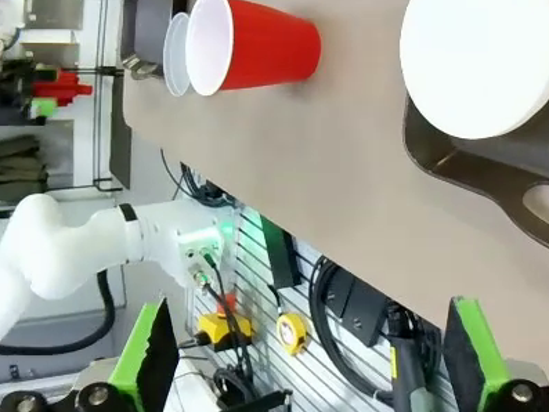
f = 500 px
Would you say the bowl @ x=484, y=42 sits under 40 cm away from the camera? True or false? True.
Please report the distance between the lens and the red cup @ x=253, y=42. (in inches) 16.5 in.
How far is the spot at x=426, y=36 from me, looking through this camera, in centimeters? 29.5 cm.
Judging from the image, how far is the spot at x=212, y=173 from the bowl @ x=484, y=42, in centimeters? 49.0 cm.
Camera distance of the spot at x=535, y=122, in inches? 11.5 in.
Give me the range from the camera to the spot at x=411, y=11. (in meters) 0.302 m.
